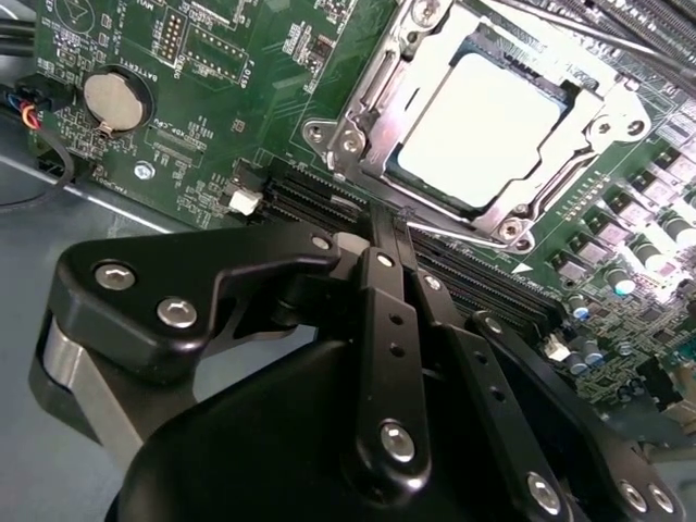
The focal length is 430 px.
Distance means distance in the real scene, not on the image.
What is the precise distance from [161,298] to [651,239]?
182 mm

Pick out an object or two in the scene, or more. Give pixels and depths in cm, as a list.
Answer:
- thin silver-framed cpu cover [368, 100]: 14.0 cm
- green circuit board [218, 64]: 14.3 cm

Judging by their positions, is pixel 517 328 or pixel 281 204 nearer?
pixel 281 204

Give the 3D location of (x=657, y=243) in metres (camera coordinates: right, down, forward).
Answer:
(0.124, -0.006, 0.170)

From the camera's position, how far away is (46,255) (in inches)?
5.70

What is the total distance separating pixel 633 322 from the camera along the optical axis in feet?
0.644

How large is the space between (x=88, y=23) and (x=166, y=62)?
26 millimetres

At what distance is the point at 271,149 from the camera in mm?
159

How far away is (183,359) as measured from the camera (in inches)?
2.71

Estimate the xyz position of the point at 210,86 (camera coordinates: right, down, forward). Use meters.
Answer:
(-0.047, -0.059, 0.147)

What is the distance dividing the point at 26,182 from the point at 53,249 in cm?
3.3

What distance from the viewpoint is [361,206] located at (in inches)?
6.65

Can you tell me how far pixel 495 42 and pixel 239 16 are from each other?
7.9cm

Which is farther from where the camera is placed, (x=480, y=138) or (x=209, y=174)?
(x=209, y=174)

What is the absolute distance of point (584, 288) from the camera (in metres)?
0.187

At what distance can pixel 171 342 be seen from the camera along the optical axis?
67 mm

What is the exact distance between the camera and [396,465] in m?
0.060

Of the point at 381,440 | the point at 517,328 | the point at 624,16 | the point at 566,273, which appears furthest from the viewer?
the point at 517,328
